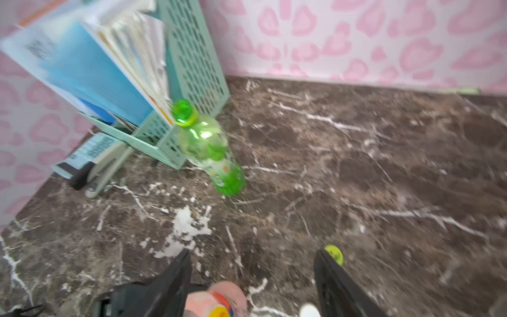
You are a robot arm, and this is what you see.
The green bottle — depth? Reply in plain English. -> That's 23.7 centimetres.
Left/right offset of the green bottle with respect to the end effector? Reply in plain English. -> Close to 6.9 centimetres to the left.
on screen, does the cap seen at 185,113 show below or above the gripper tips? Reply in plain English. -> In the frame, the cap seen at 185,113 is above the gripper tips.
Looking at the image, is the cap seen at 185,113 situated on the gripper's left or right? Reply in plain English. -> Left, I think.
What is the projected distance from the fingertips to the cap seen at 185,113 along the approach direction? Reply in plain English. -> It's 15.4 centimetres.
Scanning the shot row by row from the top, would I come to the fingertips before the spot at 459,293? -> Yes.
